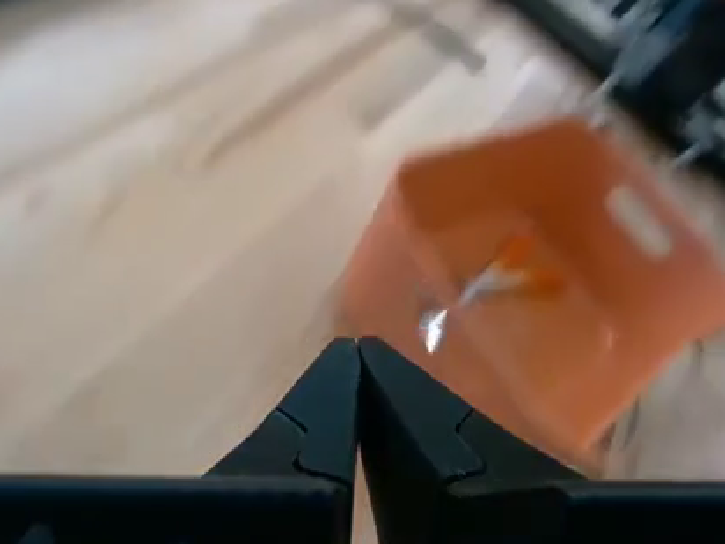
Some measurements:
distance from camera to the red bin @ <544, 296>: 37 cm
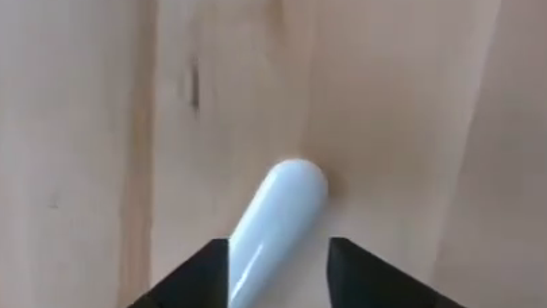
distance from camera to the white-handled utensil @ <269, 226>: 12 cm
